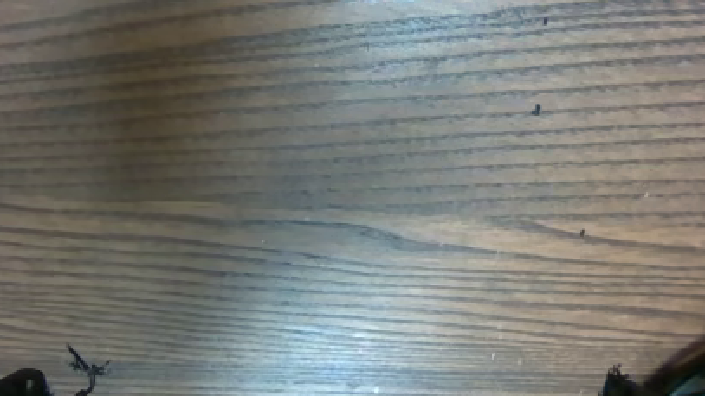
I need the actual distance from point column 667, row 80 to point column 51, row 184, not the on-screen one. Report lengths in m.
Straight line: 0.233 m.

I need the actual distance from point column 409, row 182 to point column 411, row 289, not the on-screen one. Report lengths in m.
Straight line: 0.047 m.

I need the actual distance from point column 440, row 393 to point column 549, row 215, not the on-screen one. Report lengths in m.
Straight line: 0.093 m.

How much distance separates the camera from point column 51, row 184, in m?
About 0.205 m from the camera.

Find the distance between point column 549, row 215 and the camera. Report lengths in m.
That's 0.227 m.

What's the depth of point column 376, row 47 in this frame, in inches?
The depth is 7.8 in.

